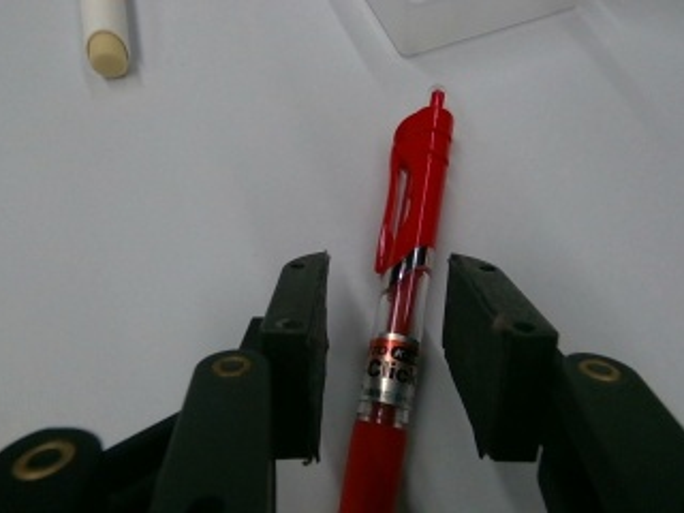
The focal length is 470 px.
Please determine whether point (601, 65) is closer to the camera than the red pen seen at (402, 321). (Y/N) N
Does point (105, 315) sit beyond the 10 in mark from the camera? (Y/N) N
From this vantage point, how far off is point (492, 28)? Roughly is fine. It's about 16 cm away.
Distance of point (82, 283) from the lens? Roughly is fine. About 12 cm from the camera.
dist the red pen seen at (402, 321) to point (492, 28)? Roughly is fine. The distance is about 11 cm.
